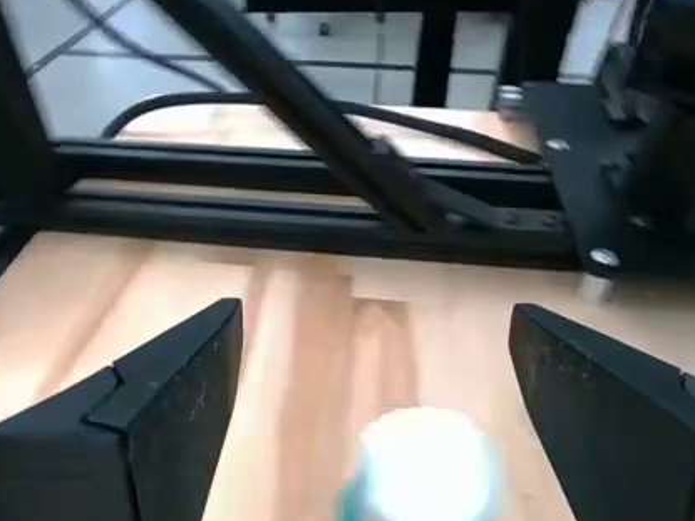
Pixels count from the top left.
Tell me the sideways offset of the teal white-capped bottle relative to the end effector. Probably 0.008 m to the right.
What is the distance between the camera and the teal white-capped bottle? I'd estimate 0.103 m.
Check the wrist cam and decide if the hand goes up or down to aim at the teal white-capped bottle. That's a move down.
